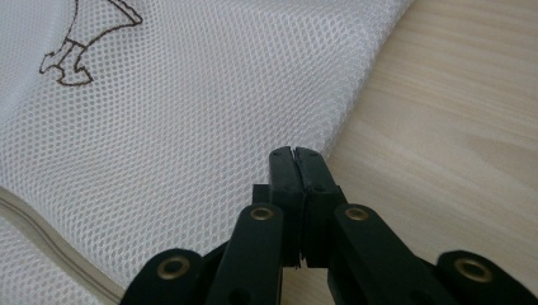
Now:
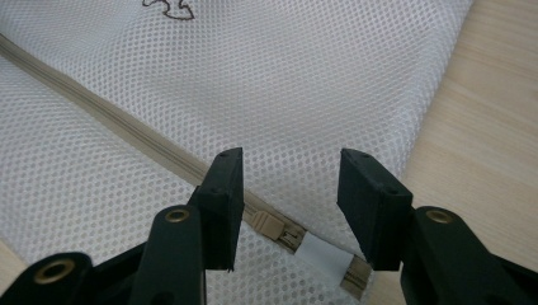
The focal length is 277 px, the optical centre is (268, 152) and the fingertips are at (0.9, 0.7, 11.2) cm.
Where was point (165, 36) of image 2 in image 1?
[61, 108]
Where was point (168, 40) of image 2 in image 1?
[64, 112]
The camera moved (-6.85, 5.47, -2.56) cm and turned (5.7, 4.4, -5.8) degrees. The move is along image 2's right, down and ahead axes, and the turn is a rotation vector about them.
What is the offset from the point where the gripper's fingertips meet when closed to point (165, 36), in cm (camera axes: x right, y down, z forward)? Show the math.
Same point in image 1: (61, 108)
Lens distortion: small
Without the rotation = (61, 108) rotated by (-5.7, -4.4, 5.8) degrees = (34, 111)
Disparity in x = 34 − 165 = -131 px
Pixels from centre = 34 − 268 = -234 px
Depth = (focal length × move right − pixels from centre × move ahead) / disparity = (277 × (-6.85) − (-234) × (-2.56)) / (-131) = (-1897.45 − 599.04) / (-131) = -2496.49 / (-131) = 19.1 cm
Right of the camera = (x − centre x) × depth / focal length = (165 − 268) × 19.1 / 277 = -7.1 cm
Down from the camera = (y − centre y) × depth / focal length = (36 − 152) × 19.1 / 277 = -8.0 cm
From the fingertips = (right, down, depth) − fingertips = (-7.1, -8.0, 19.1) − (0.9, 0.7, 11.2) = (-8.0, -8.7, 7.9) cm
Would closing now pinch that exact spot? no
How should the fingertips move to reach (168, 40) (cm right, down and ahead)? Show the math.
Same point in image 1: (64, 112)
Lens distortion: small
Without the rotation = (64, 112) rotated by (-5.7, -4.4, 5.8) degrees = (36, 116)
Disparity in x = 36 − 168 = -132 px
Pixels from centre = 36 − 268 = -232 px
Depth = (focal length × move right − pixels from centre × move ahead) / disparity = (277 × (-6.85) − (-232) × (-2.56)) / (-132) = (-1897.45 − 593.92) / (-132) = -2491.37 / (-132) = 18.9 cm
Right of the camera = (x − centre x) × depth / focal length = (168 − 268) × 18.9 / 277 = -6.8 cm
Down from the camera = (y − centre y) × depth / focal length = (40 − 152) × 18.9 / 277 = -7.6 cm
From the fingertips = (right, down, depth) − fingertips = (-6.8, -7.6, 18.9) − (0.9, 0.7, 11.2) = (-7.7, -8.3, 7.7) cm
Would closing now pinch that exact spot? no
